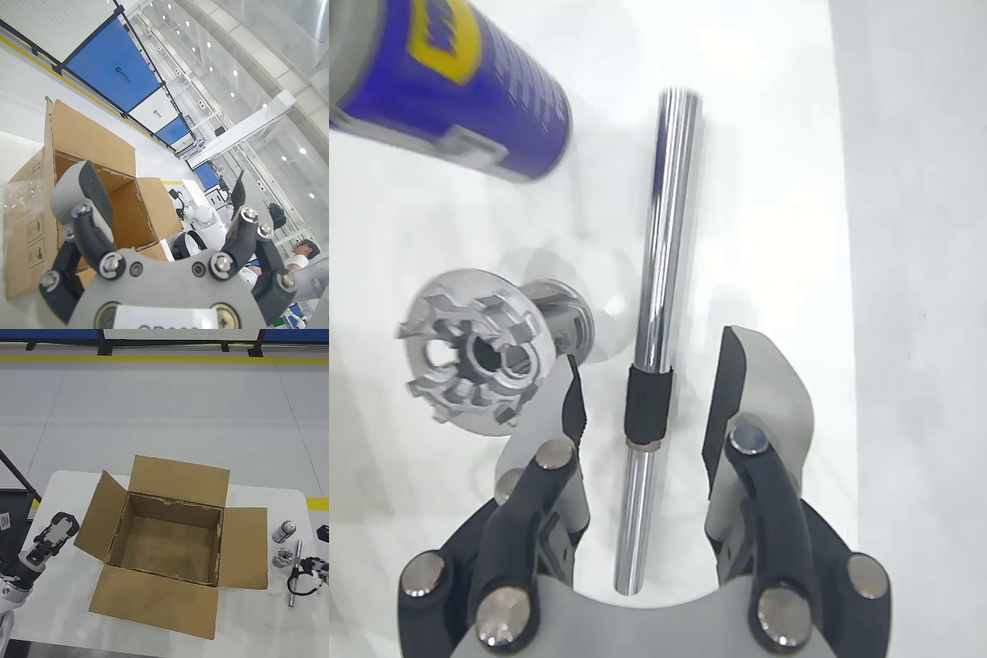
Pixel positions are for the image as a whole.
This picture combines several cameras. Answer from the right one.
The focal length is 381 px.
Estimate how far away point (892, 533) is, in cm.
77.1
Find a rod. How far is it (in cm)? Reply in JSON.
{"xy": [664, 241], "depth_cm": 14.5}
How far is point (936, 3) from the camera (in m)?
0.557
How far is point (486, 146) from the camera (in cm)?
11.9
